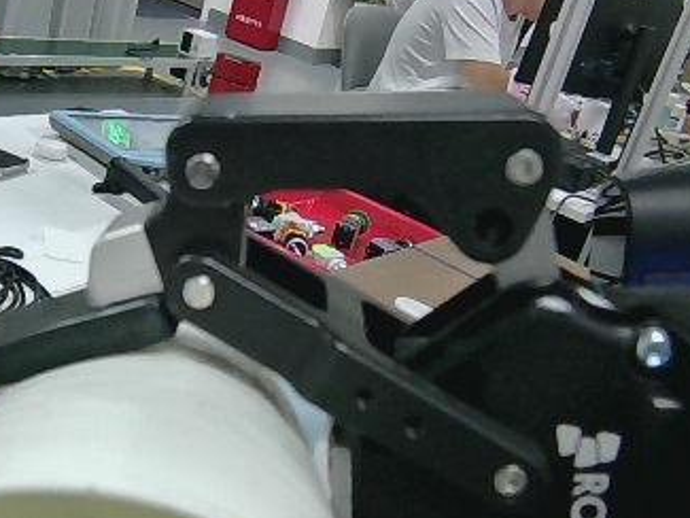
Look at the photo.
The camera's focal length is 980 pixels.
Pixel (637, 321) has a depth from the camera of 6.4 inches.
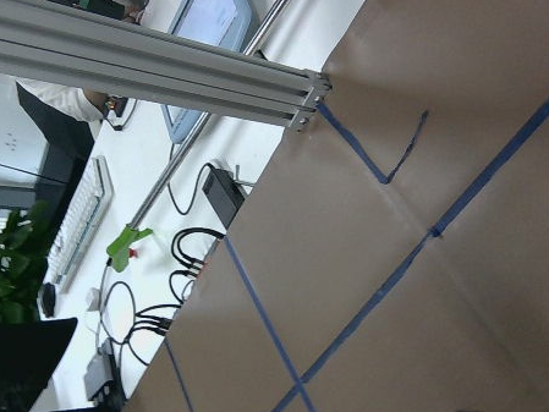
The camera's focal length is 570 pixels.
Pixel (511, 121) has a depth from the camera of 18.6 inches.
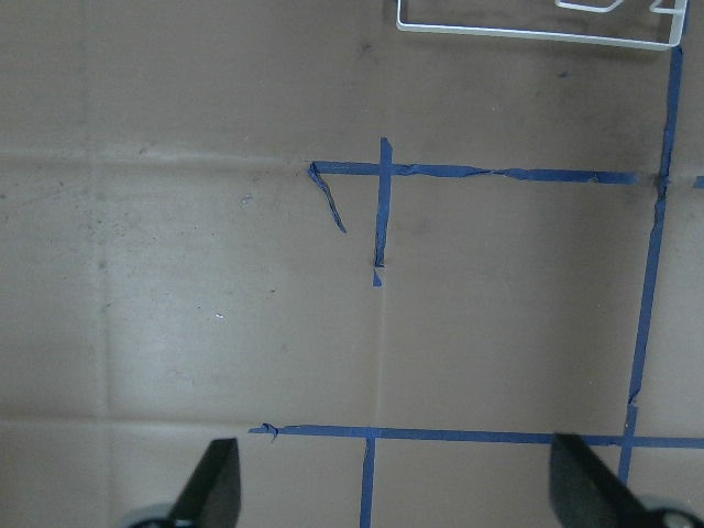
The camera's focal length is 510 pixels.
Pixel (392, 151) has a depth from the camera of 17.1 inches.
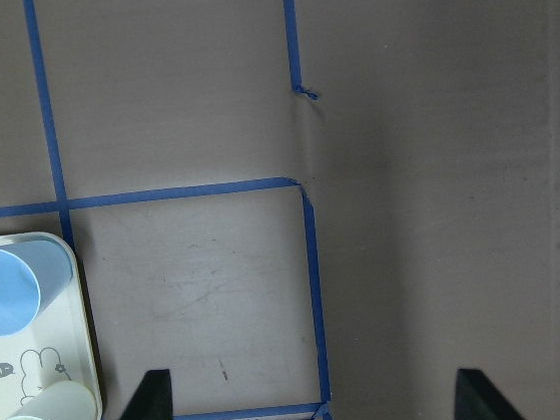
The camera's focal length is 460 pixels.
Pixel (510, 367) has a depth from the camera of 18.8 inches.
